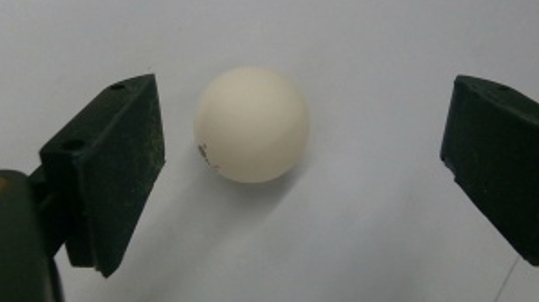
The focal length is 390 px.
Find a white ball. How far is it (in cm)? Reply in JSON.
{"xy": [250, 123], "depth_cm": 11.9}
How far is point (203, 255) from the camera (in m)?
0.14
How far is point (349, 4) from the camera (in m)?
0.20
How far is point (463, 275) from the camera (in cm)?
15.0
